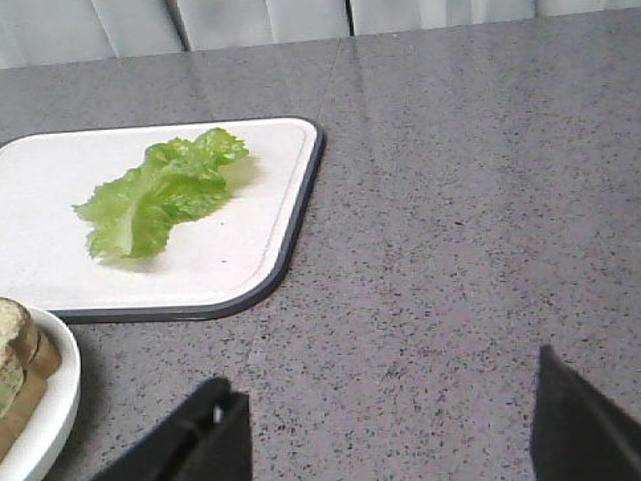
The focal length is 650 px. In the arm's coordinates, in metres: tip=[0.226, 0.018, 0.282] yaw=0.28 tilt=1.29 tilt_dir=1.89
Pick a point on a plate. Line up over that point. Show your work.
Plate: at (36, 449)
Spot straight below the gripper: below the image
Gap right in the image ≈ -0.201 m
Gap up in the image ≈ 0.127 m
Image right, in the arm's axes = (cos(yaw), sin(yaw)) = (cos(0.28), sin(0.28)) = (0.961, 0.276)
Image up, in the arm's axes = (-sin(yaw), cos(yaw)) = (-0.276, 0.961)
Move = gap right × image right + gap up × image up = -0.201 × (0.961, 0.276) + 0.127 × (-0.276, 0.961) = (-0.228, 0.067) m
New position = tip + move = (0.226, 0.018) + (-0.228, 0.067) = (-0.002, 0.085) m
Distance to move = √((-0.228)² + 0.067²) = 0.238 m
Lined up before the move (within 0.02 m)? 0.238 ≥ 0.02, so no
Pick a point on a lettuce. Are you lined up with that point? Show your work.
Lettuce: at (180, 184)
Spot straight below the gripper: below the image
Gap right in the image ≈ -0.169 m
Gap up in the image ≈ 0.338 m
Image right, in the arm's axes = (cos(yaw), sin(yaw)) = (cos(0.28), sin(0.28)) = (0.961, 0.276)
Image up, in the arm's axes = (-sin(yaw), cos(yaw)) = (-0.276, 0.961)
Move = gap right × image right + gap up × image up = -0.169 × (0.961, 0.276) + 0.338 × (-0.276, 0.961) = (-0.256, 0.278) m
New position = tip + move = (0.226, 0.018) + (-0.256, 0.278) = (-0.030, 0.296) m
Distance to move = √((-0.256)² + 0.278²) = 0.378 m
Lined up (within 0.02 m)? 0.378 ≥ 0.02, so no
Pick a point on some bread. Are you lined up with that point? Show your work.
Bread: at (5, 359)
Spot straight below the gripper: below the image
Gap right in the image ≈ -0.213 m
Gap up in the image ≈ 0.159 m
Image right, in the arm's axes = (cos(yaw), sin(yaw)) = (cos(0.28), sin(0.28)) = (0.961, 0.276)
Image up, in the arm's axes = (-sin(yaw), cos(yaw)) = (-0.276, 0.961)
Move = gap right × image right + gap up × image up = -0.213 × (0.961, 0.276) + 0.159 × (-0.276, 0.961) = (-0.249, 0.094) m
New position = tip + move = (0.226, 0.018) + (-0.249, 0.094) = (-0.023, 0.112) m
Distance to move = √((-0.249)² + 0.094²) = 0.266 m
Lined up (within 0.02 m)? 0.266 ≥ 0.02, so no
